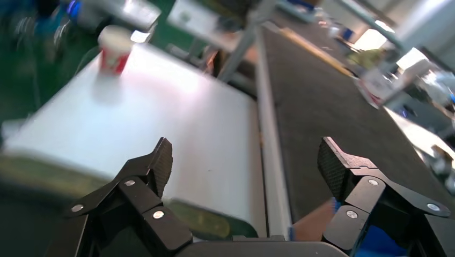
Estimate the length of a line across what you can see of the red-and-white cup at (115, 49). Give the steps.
Real size ≈ 7.6 cm
Opposite edges: (101, 50), (131, 49)
Size in pixels = √((131 - 101)² + (50 - 49)²) = 30 px
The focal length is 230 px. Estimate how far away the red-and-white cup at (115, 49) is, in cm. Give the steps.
Distance from the camera = focal length × real size / size in pixels = 230 × 7.6 / 30 = 58.3 cm
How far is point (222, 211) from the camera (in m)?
0.541
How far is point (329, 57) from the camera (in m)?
1.083
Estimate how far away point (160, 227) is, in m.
0.074
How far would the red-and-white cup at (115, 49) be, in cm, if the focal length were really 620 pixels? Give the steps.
Distance from the camera = focal length × real size / size in pixels = 620 × 7.6 / 30 = 157.1 cm
